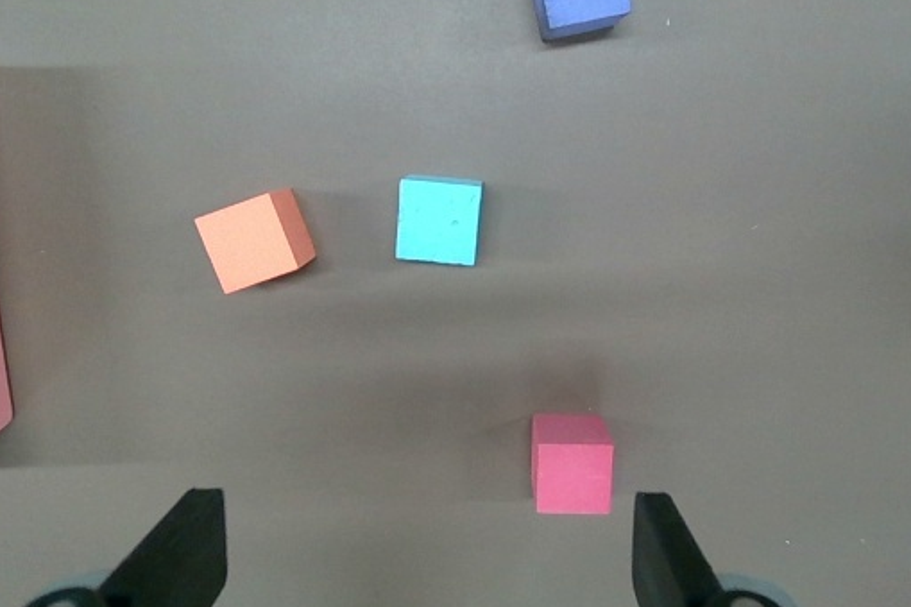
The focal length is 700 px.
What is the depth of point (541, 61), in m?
0.545
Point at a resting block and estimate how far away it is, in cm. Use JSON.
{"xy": [258, 239], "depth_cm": 50.6}
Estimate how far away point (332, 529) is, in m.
0.611
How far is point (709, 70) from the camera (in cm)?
54.6
